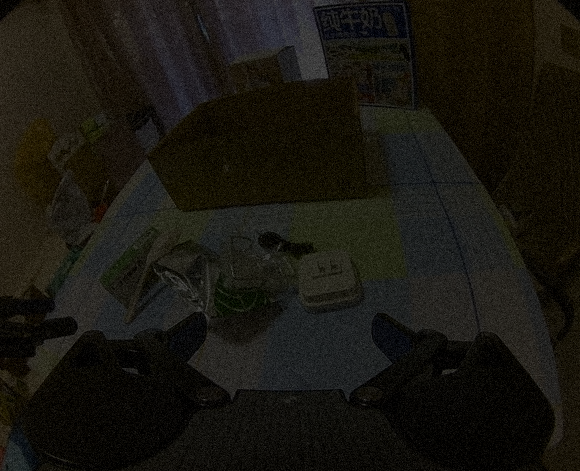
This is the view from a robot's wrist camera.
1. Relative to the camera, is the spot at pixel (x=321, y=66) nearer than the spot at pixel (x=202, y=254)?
no
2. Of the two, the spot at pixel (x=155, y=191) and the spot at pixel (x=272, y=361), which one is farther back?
the spot at pixel (x=155, y=191)
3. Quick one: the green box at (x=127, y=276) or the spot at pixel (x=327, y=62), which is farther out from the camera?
the spot at pixel (x=327, y=62)
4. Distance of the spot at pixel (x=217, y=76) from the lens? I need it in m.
about 1.314 metres
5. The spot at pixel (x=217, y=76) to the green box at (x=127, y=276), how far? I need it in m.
about 1.462 metres
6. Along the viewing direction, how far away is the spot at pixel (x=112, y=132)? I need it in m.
about 1.092 metres
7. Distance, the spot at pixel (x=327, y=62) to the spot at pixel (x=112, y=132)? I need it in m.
about 1.158 metres
